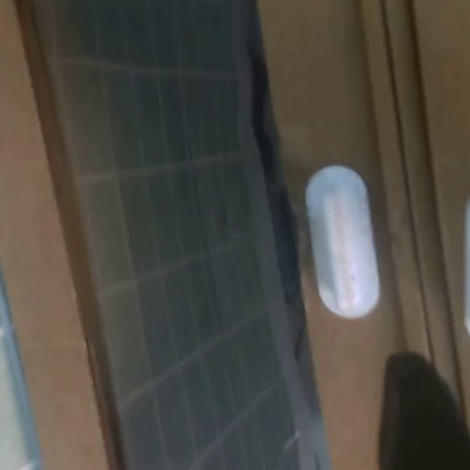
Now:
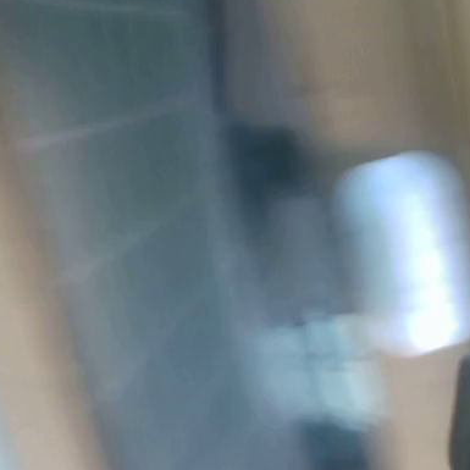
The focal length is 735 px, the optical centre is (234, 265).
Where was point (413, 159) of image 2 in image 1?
[323, 173]
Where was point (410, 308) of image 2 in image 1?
[327, 282]
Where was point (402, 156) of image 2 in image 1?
[316, 171]
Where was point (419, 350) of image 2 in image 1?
[337, 317]
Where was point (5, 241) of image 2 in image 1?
[39, 244]
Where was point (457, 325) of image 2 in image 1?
[359, 294]
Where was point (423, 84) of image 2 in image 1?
[326, 120]
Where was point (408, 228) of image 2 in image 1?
[321, 223]
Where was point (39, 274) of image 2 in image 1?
[63, 268]
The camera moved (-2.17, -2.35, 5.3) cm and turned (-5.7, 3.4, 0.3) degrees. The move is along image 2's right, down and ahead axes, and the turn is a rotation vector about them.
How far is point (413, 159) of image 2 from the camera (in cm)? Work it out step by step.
In image 1: (323, 173)
Lens distortion: small
Corrected for the turn = (323, 173) rotated by (5.7, -3.4, -0.3) degrees = (279, 98)
Disparity in x = 279 − 413 = -134 px
Pixels from centre = 279 − 234 = 45 px
Depth = (focal length × move right − pixels from centre × move ahead) ÷ disparity = (735 × (-2.17) − 45 × 5.3) ÷ (-134) = (-1594.95 − 238.5) ÷ (-134) = -1833.45 ÷ (-134) = 13.7 cm
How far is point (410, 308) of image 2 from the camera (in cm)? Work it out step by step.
In image 1: (327, 282)
Lens distortion: small
Corrected for the turn = (327, 282) rotated by (5.7, -3.4, -0.3) degrees = (283, 208)
Disparity in x = 283 − 410 = -127 px
Pixels from centre = 283 − 234 = 49 px
Depth = (focal length × move right − pixels from centre × move ahead) ÷ disparity = (735 × (-2.17) − 49 × 5.3) ÷ (-127) = (-1594.95 − 259.7) ÷ (-127) = -1854.65 ÷ (-127) = 14.6 cm
